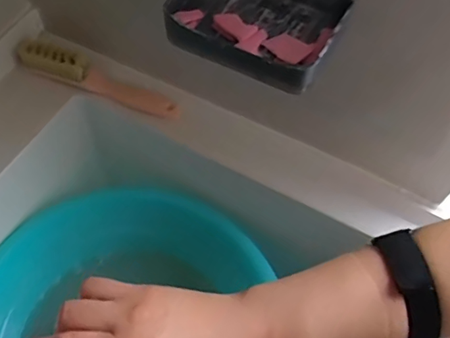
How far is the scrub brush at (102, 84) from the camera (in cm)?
60.0
